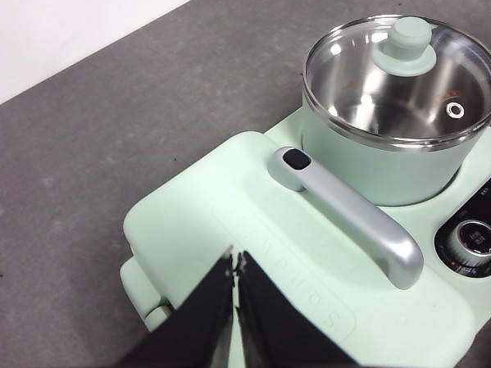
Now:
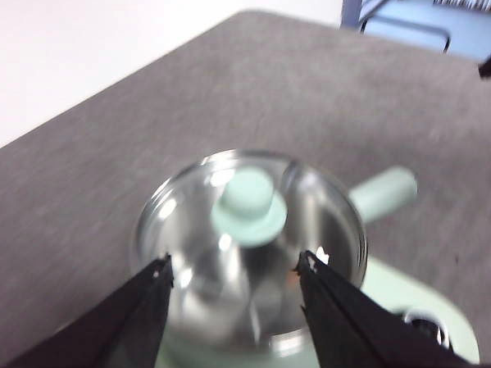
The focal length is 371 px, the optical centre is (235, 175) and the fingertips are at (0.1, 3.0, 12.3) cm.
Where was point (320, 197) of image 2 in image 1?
[462, 56]
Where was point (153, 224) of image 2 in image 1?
[316, 63]
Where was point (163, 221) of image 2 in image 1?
[322, 64]
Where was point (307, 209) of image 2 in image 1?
[444, 71]
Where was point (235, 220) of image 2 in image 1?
[391, 59]
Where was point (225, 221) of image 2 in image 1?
[382, 59]
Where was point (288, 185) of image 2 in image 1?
[434, 45]
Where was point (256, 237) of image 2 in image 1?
[406, 71]
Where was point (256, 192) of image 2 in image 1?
[419, 31]
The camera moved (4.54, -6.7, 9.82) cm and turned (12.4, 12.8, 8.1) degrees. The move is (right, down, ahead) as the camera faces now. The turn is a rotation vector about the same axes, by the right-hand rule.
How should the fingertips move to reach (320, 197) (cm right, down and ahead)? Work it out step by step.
In image 1: (462, 56)
Lens distortion: small
With the camera's turn undone = (462, 56) rotated by (-12.4, -12.8, -8.1) degrees = (342, 126)
Parallax in y = 126 - 197 = -71 px
Pixels from centre = 126 - 175 = -49 px
Depth = (focal length * move down - pixels from centre * move ahead) / parallax = (371 * (-6.7) - (-49) * 9.82) / (-71) = (-2485.7 - (-481.18)) / (-71) = -2004.52 / (-71) = 28.2 cm
Right of the camera = (x - centre x) * depth / focal length = (320 - 235) * 28.2 / 371 = 6.5 cm
Down from the camera = (y - centre y) * depth / focal length = (197 - 175) * 28.2 / 371 = 1.7 cm
From the fingertips = (right, down, depth) - fingertips = (6.5, 1.7, 28.2) - (0.1, 3.0, 12.3) = (6.4, -1.3, 15.9) cm
Is that point where the fingertips would close? no
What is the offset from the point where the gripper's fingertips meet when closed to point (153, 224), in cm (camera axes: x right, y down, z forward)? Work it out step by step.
In image 1: (316, 63)
Lens distortion: small
With the camera's turn undone = (316, 63) rotated by (-12.4, -12.8, -8.1) degrees = (220, 144)
Parallax in y = 144 - 224 = -80 px
Pixels from centre = 144 - 175 = -31 px
Depth = (focal length * move down - pixels from centre * move ahead) / parallax = (371 * (-6.7) - (-31) * 9.82) / (-80) = (-2485.7 - (-304.42)) / (-80) = -2181.28 / (-80) = 27.3 cm
Right of the camera = (x - centre x) * depth / focal length = (153 - 235) * 27.3 / 371 = -6.0 cm
Down from the camera = (y - centre y) * depth / focal length = (224 - 175) * 27.3 / 371 = 3.6 cm
From the fingertips = (right, down, depth) - fingertips = (-6.0, 3.6, 27.3) - (0.1, 3.0, 12.3) = (-6.1, 0.6, 15.0) cm
Is that point where the fingertips would close? no
